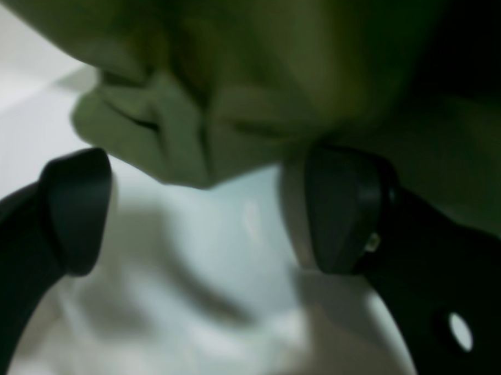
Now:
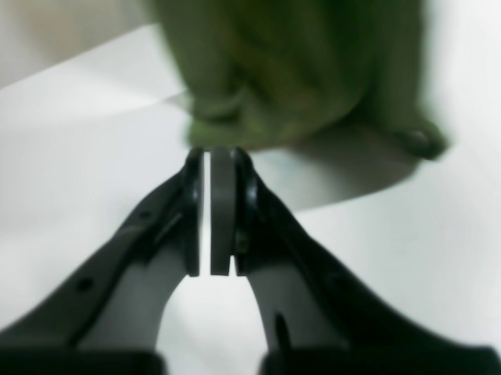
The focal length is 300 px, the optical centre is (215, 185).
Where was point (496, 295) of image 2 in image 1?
out of view
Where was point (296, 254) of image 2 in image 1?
on the gripper
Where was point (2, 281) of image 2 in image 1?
out of view
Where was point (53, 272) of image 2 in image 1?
out of view
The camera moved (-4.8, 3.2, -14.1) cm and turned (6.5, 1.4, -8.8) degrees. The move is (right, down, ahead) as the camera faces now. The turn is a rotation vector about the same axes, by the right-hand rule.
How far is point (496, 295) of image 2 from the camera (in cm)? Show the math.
Same point in image 1: out of view, so can't triangulate
Estimated depth ≈ 17.8 cm
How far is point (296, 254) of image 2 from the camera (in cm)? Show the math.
Same point in image 1: it moves with the camera, so can't triangulate
Estimated depth ≈ 7.0 cm
